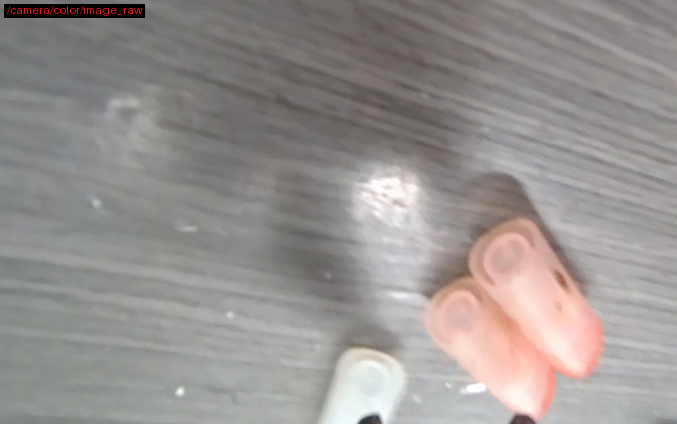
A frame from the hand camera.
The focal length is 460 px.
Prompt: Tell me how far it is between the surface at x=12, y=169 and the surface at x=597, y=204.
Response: 103 millimeters.

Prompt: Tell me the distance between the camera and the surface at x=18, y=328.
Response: 106 millimeters.

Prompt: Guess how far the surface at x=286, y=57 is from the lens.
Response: 71 millimeters.

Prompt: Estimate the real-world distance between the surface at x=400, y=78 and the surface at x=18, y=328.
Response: 88 millimeters.

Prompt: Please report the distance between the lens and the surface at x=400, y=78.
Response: 72 millimeters.

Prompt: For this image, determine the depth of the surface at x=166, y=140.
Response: 80 millimeters.

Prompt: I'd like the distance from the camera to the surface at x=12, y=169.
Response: 84 millimeters.

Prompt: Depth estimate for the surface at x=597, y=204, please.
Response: 85 millimeters.

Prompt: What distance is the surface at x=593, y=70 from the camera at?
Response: 69 millimeters.

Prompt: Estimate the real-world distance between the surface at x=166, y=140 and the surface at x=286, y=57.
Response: 24 millimeters.

